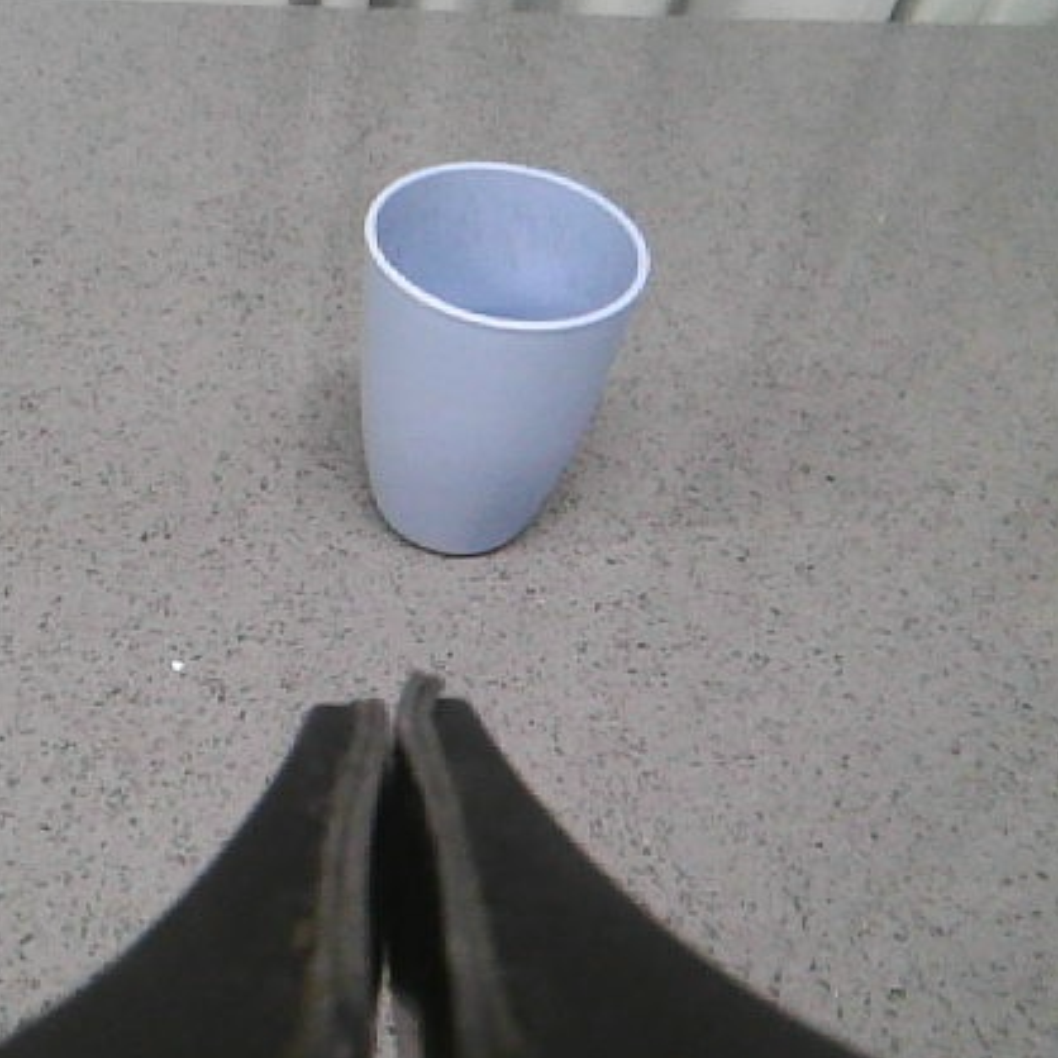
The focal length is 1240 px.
(1) What's the span of the blue cup seen at (504,272) along its longest direction in mm? Number only.
Solution: 116
(2) Give your best guess for how wide the blue cup seen at (504,272) is. Use mm. Number only.
Solution: 68
(3) Let me know the depth of the blue cup seen at (504,272). Use mm. Number only.
Solution: 390
